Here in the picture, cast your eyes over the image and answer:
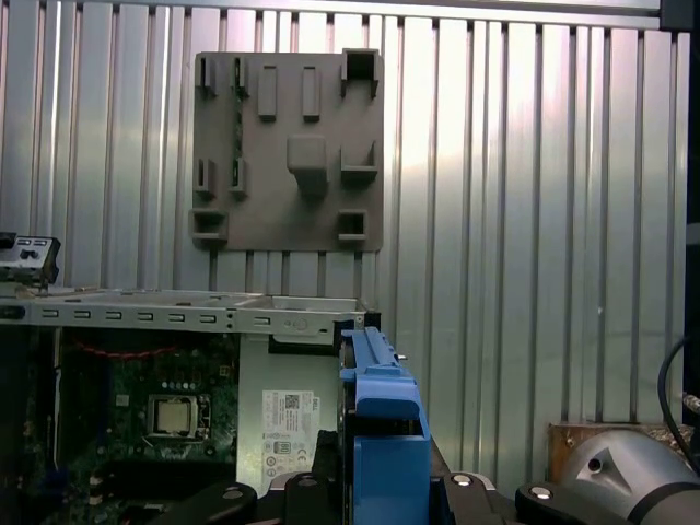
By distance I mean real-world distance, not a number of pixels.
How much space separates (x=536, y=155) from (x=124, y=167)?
1.513 feet

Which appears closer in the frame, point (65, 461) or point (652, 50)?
point (65, 461)

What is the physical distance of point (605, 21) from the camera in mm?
491

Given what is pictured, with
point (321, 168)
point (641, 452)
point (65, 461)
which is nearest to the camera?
point (321, 168)

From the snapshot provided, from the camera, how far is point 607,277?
48.9 centimetres

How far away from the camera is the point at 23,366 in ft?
1.454

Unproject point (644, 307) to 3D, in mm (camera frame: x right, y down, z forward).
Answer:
(337, 46, 489)

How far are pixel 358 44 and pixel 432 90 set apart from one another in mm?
98

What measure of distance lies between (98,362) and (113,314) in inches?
6.72

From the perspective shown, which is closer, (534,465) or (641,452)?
(641,452)

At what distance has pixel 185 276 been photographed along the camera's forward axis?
0.472 metres

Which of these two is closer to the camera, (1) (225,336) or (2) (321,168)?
(2) (321,168)

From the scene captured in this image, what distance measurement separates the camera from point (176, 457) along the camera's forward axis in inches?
17.71

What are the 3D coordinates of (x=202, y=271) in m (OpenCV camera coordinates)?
(-0.161, 0.004, 0.472)

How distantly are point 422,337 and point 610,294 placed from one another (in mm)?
222

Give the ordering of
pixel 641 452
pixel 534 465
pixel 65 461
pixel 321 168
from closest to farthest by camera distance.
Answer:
1. pixel 321 168
2. pixel 65 461
3. pixel 641 452
4. pixel 534 465

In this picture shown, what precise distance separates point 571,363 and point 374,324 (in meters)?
0.301

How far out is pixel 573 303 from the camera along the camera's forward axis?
19.17 inches

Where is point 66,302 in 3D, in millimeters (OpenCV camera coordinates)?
(-202, 25, 305)

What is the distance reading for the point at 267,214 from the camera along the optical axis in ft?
1.534

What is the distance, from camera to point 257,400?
31.6 centimetres

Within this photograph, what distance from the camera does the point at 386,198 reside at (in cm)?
48.2

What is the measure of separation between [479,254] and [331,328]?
0.246 m
